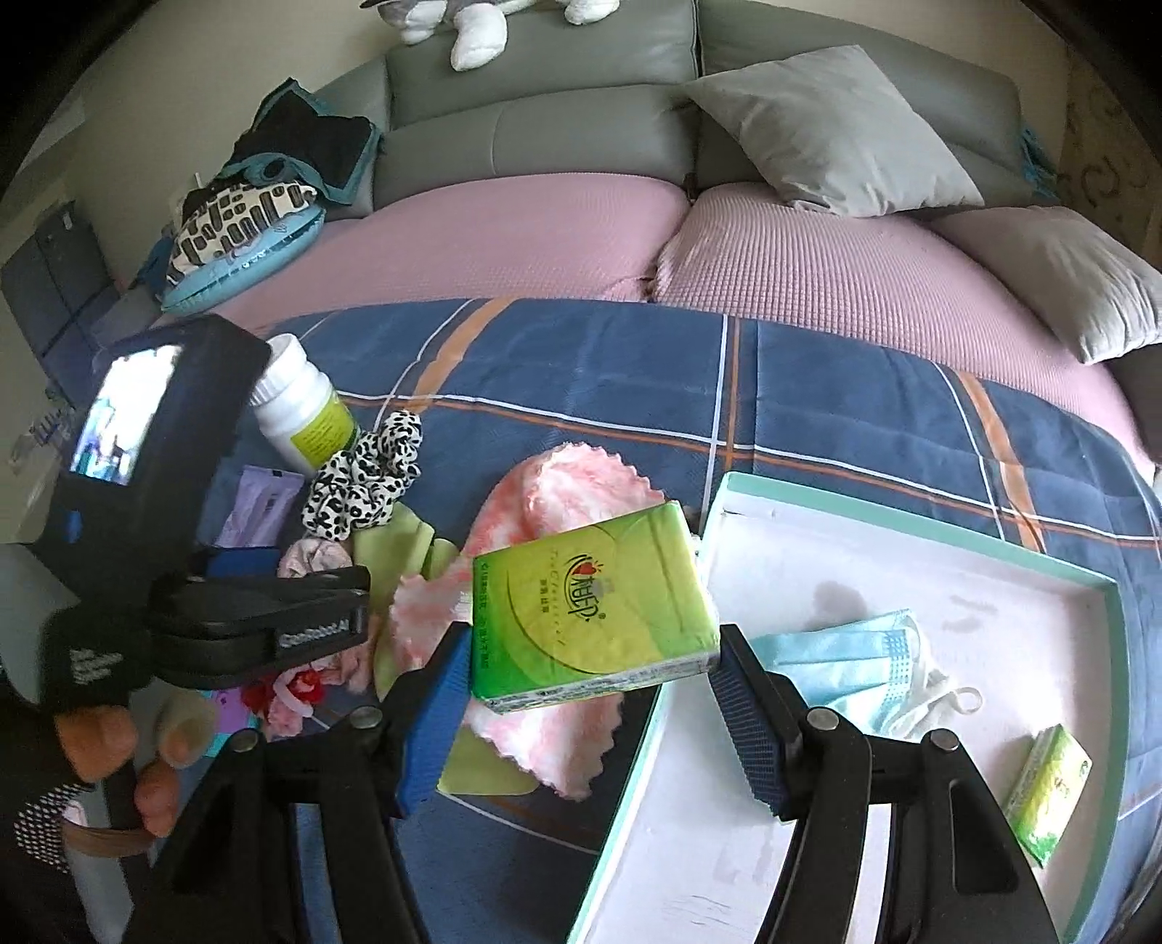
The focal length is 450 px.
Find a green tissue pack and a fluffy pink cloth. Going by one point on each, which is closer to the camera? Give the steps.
Green tissue pack: pixel (603, 608), depth: about 10.6 cm
Fluffy pink cloth: pixel (571, 486), depth: about 21.0 cm
Depths: 10.6 < 21.0
Closer to the camera: green tissue pack
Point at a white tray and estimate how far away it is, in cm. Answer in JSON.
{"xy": [781, 571], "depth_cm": 19.6}
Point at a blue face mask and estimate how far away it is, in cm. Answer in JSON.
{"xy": [873, 670], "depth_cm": 14.0}
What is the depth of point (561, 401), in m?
0.276
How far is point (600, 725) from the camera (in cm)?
16.2
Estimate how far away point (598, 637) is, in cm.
10.2
